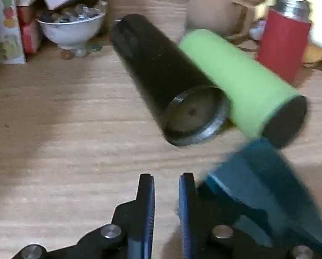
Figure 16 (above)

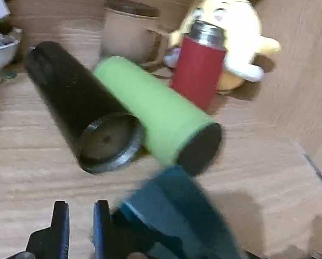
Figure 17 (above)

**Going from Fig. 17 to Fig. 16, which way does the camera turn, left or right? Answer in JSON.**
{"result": "left"}

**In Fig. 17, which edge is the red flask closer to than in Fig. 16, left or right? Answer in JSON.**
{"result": "left"}

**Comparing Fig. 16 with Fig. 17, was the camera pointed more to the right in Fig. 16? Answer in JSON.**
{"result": "no"}

